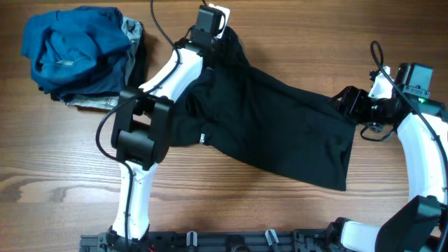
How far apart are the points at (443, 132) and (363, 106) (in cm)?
21.5
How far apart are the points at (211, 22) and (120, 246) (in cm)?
52.9
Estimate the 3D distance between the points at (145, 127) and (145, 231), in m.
0.261
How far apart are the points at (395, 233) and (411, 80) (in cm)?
31.4
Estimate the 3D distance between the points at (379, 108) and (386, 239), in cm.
30.5
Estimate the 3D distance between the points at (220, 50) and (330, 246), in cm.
56.5
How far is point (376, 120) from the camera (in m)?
0.689
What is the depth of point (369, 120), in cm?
71.7
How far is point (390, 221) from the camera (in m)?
0.470
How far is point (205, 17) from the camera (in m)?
0.725
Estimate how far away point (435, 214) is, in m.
0.408
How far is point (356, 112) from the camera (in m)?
0.723
